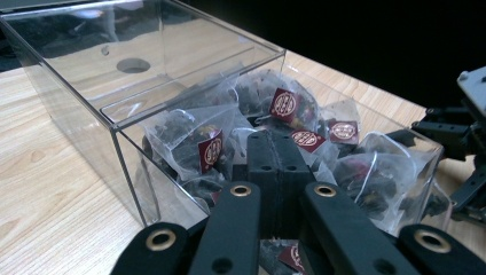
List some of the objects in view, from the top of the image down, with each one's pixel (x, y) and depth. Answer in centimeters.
- clear acrylic box: [99, 70]; 29.0 cm
- tea bag: [191, 142]; 13.1 cm

